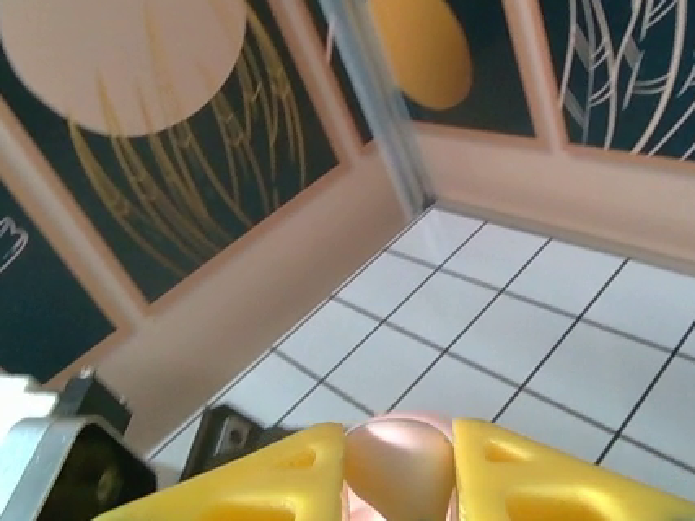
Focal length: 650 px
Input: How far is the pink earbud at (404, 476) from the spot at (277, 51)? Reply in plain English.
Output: It comes to 75.2 cm.
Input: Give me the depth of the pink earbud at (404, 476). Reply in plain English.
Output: The pink earbud at (404, 476) sits about 8.8 cm away.
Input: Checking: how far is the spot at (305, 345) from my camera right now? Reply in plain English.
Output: I'd estimate 77.4 cm.
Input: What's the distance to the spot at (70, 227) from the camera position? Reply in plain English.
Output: 68.9 cm, roughly.
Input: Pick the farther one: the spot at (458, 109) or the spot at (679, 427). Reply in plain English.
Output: The spot at (458, 109) is further away.
